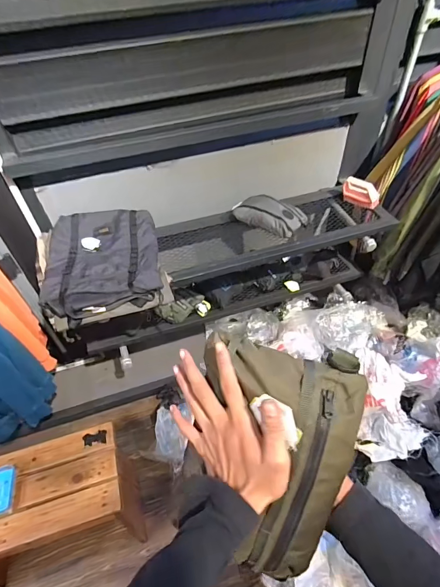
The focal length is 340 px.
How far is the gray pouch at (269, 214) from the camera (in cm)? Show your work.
Edges: (239, 203), (305, 226)
Actual span ≈ 25.7 cm
Span in pixels = √((305 - 239)² + (226 - 203)²) = 70 px
Depth = focal length · actual span / span in pixels = 340 · 25.7 / 70 = 124.8 cm
